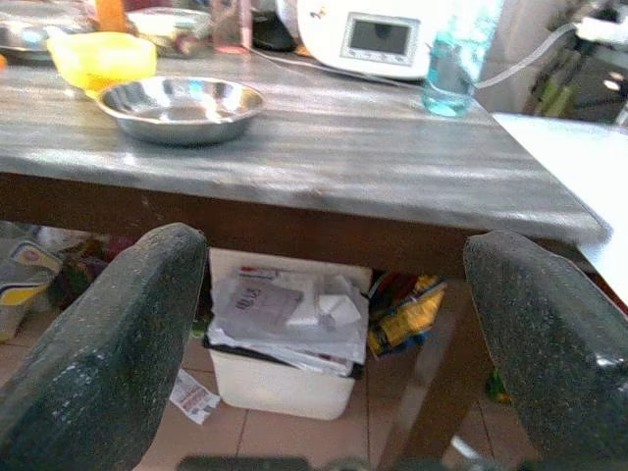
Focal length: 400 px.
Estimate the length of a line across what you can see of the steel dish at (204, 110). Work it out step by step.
Actual span ≈ 13.4 cm
Endpoints: (103, 110), (260, 110)
Apparent span = 260 - 103 = 157 px
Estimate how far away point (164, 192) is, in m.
0.321
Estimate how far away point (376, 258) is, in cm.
35.2
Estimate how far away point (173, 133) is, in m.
0.335
